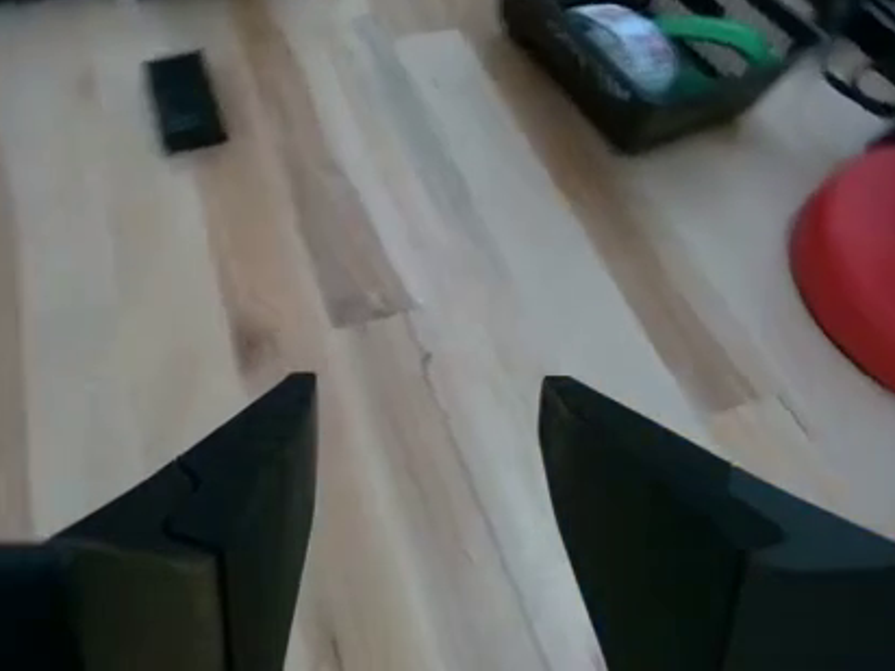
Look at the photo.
Imagine showing someone this image flipped left-to-right; which object would they see farther right, the silvery clip or the small black block at (183, 103)?
Answer:
the small black block
Suppose the silvery clip is rotated so it points at the small black block at (183, 103). Does it then point left or right in the camera's view?
Answer:
left
